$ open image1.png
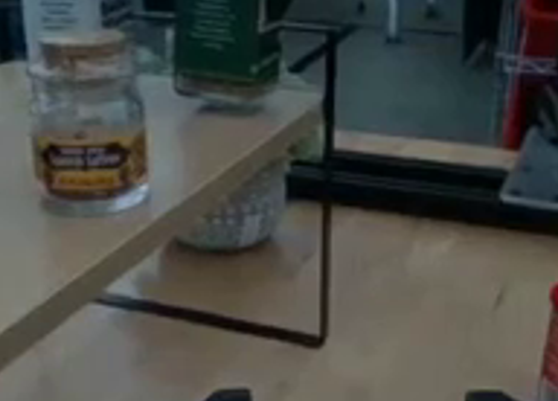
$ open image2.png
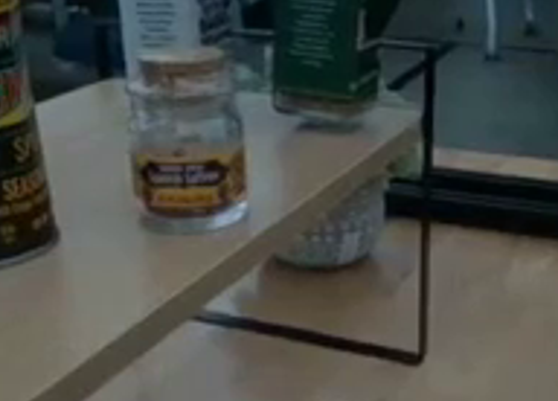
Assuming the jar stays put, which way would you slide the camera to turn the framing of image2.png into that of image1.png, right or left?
right
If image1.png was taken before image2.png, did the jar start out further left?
yes
